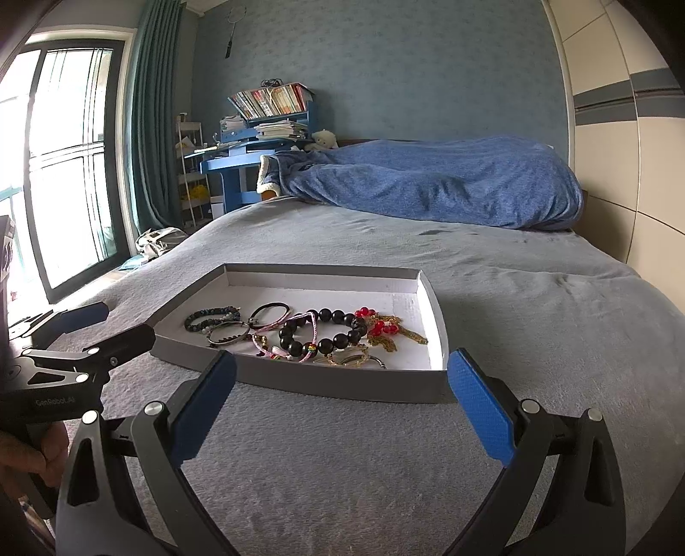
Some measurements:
**How far into the scene is the shallow grey cardboard tray at x=326, y=387, counting from the camera? Measure in centimetres. Just the number.**
18.8

**Is it more than 50 cm from the camera to the rolled blue duvet at x=428, y=184? (yes/no)**
yes

**How much further from the camera does the point at x=530, y=168 appear to be than the point at x=267, y=316? Measure in centimetres. Just the number.**
43.5

**What depth would a depth sensor at the camera report for the point at x=237, y=155? Measure in centimetres. Just the number.**
146.6

**What distance is the point at x=112, y=292 from the camera at? Measure in centimetres. Just the number.**
33.7

**How far away from the viewer does the point at x=254, y=479 sit? Measure in centimetres. Just the number.**
12.5

**Quick one: depth of the point at x=437, y=470? Measure in centimetres. Just the number.**
12.7

**how far is it the shallow grey cardboard tray at x=326, y=387 to the rolled blue duvet at x=428, y=184
Measure in centimetres. Just the number.**
92.9

